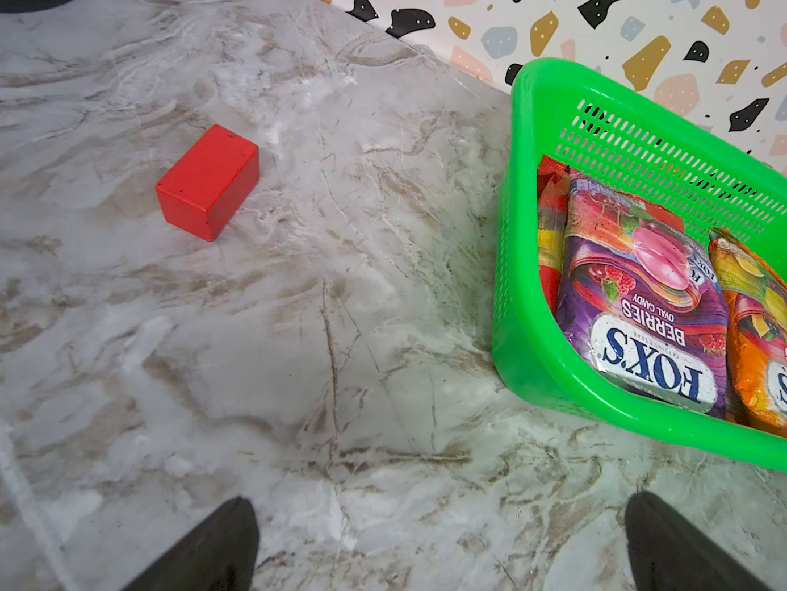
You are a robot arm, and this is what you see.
**Question:** Straight-line distance, gripper fingertips to the glossy orange candy bag seen at (778,386), in mm?
**Answer:** 263 millimeters.

